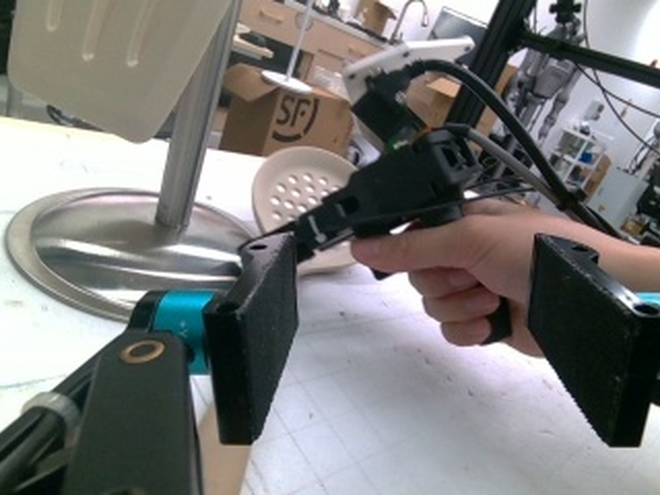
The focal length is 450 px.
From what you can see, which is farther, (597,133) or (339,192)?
(597,133)

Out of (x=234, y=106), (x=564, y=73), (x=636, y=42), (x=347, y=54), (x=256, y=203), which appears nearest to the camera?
(x=256, y=203)

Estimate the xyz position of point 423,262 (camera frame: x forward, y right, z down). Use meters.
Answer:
(0.214, 0.046, 0.007)

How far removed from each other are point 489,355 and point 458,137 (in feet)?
0.514

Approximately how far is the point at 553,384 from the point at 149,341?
0.971 ft

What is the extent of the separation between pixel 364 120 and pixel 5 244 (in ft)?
0.622

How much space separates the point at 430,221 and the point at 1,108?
2.002 metres

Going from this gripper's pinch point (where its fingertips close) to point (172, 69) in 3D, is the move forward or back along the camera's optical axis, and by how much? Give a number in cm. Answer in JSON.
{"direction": "forward", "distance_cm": 4.4}

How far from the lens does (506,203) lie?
0.223m

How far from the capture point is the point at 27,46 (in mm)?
163

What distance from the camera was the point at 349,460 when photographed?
18.5cm

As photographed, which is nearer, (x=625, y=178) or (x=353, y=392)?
(x=353, y=392)

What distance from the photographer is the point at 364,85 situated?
238mm

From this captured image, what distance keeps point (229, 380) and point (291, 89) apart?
1.806 metres

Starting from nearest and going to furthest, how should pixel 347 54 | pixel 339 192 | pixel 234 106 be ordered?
pixel 339 192, pixel 234 106, pixel 347 54

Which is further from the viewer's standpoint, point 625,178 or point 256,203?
point 625,178

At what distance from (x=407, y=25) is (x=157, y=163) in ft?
11.426

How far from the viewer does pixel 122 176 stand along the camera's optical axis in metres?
0.345

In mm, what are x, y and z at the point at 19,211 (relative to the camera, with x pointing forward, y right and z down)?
(258, -167, -20)

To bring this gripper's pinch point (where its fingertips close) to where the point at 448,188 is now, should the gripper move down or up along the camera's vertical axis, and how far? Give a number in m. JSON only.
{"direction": "up", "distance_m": 0.036}

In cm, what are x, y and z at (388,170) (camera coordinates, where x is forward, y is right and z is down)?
(21.9, 2.9, -3.8)

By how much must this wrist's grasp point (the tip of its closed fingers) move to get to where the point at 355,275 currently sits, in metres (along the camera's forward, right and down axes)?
(0.220, -0.001, 0.013)

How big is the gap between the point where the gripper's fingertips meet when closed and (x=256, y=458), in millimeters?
107

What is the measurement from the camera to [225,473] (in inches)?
6.36

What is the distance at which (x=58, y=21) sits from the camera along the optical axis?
159 mm

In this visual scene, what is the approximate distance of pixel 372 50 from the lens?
295.9cm

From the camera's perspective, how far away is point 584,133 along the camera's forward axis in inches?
180.15
